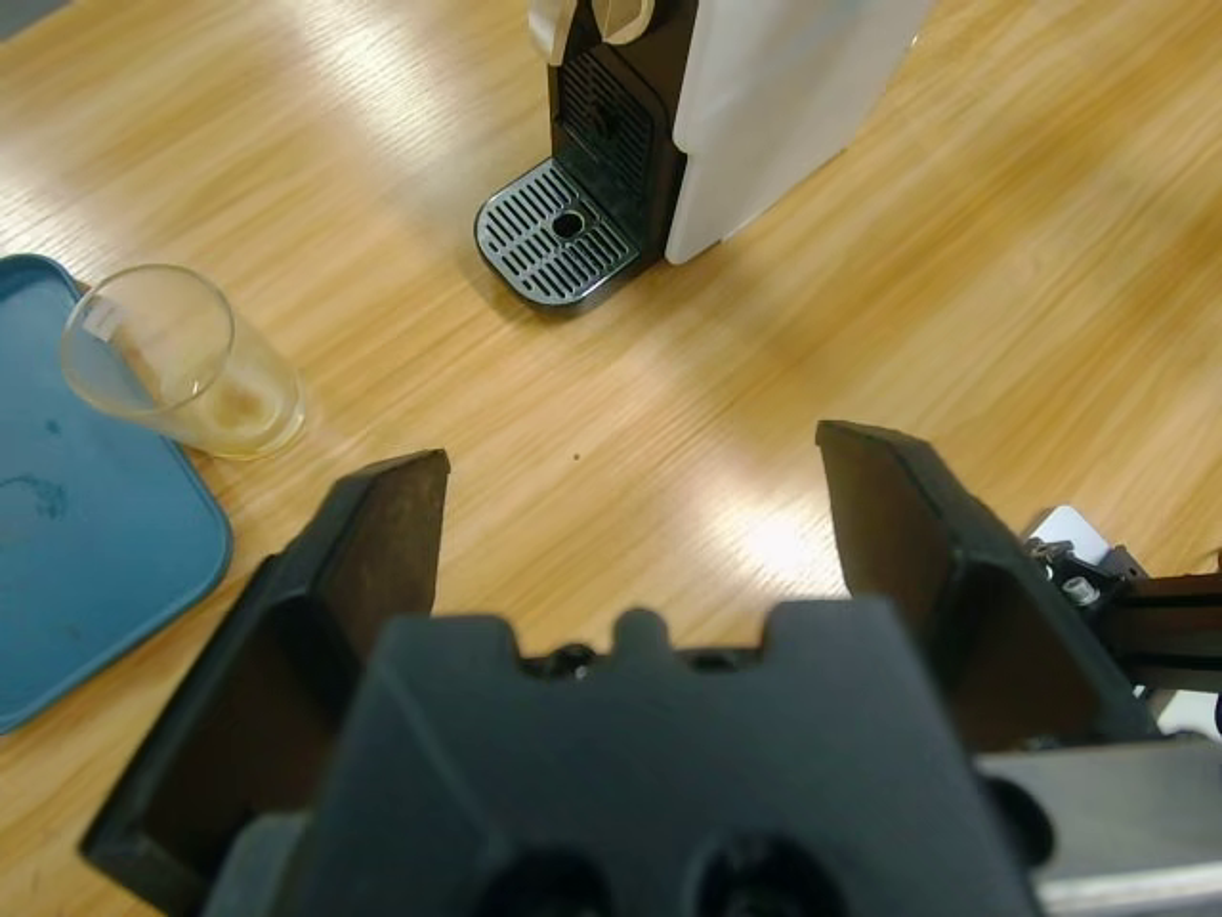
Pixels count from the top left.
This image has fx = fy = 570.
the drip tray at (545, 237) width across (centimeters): 8.2
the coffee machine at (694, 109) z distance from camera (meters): 0.238
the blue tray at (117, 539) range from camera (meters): 0.301
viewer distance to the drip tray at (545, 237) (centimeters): 33.6
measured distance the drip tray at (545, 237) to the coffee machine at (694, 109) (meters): 0.125
